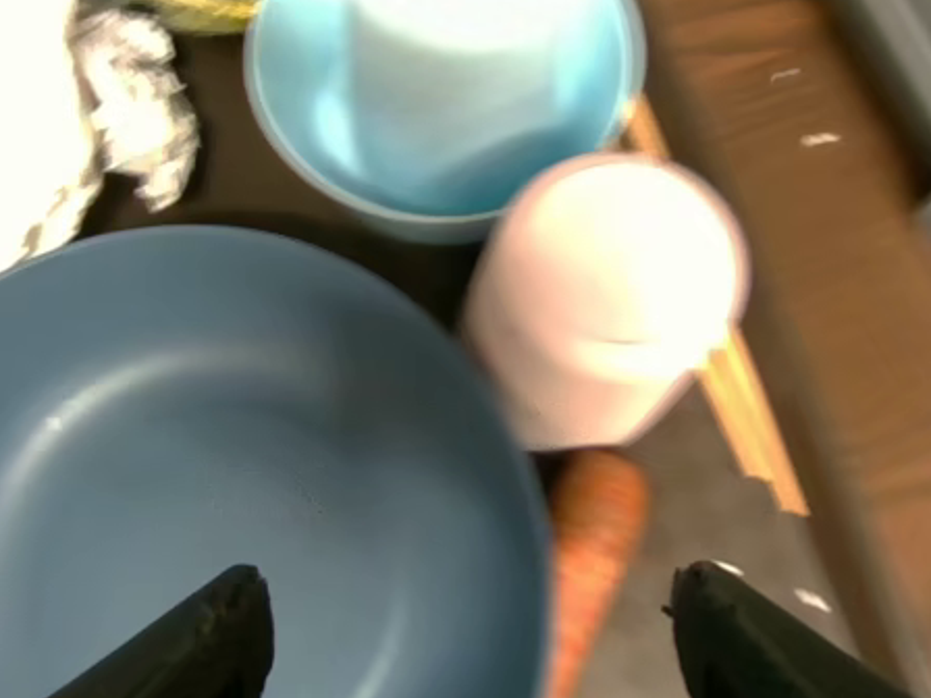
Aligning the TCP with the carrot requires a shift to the right.
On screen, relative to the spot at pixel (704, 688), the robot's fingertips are higher.
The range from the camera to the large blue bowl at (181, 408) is 22 cm.
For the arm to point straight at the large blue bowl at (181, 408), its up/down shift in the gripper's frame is 4 cm down.
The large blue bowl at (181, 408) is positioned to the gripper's left.
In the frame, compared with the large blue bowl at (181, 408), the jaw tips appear lower.
